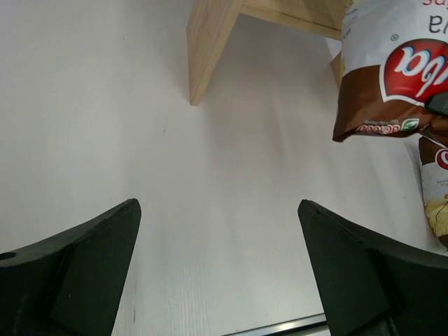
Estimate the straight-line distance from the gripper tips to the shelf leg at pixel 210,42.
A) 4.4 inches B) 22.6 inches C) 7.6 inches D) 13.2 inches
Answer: D
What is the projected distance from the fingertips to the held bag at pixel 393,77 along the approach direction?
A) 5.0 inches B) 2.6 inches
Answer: A
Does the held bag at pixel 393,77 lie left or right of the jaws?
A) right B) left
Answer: A
